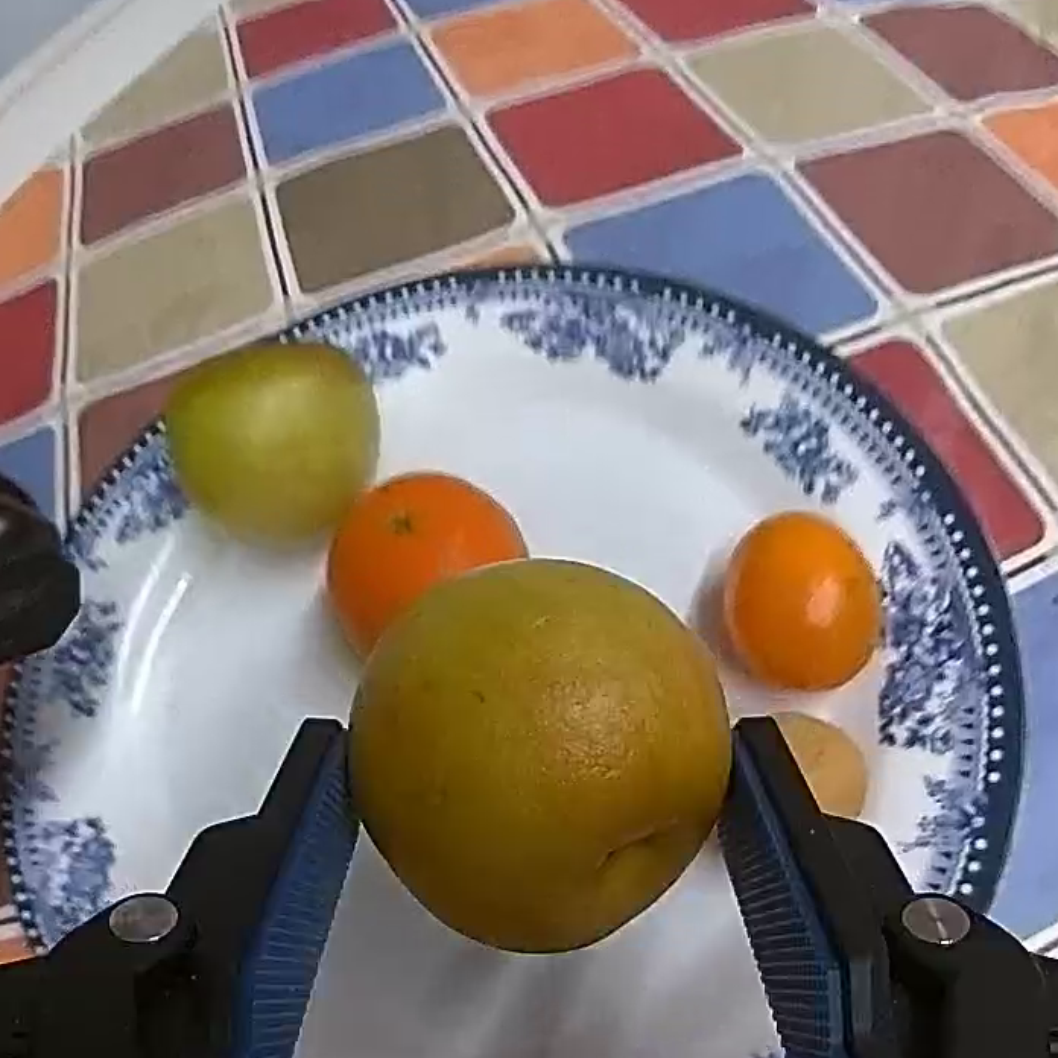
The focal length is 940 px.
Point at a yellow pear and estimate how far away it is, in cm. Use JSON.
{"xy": [540, 750], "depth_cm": 9.5}
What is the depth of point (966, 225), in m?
0.248
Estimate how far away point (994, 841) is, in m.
0.144
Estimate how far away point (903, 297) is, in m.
0.235
